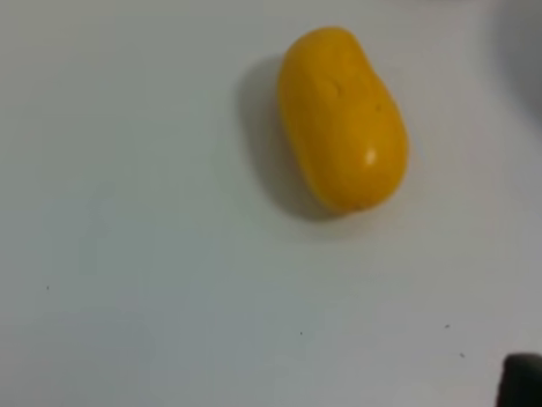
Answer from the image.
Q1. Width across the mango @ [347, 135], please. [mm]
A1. 57 mm or so.

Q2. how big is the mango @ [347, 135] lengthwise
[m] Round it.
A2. close to 0.10 m

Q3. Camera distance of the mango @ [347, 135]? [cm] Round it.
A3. It's roughly 36 cm from the lens.

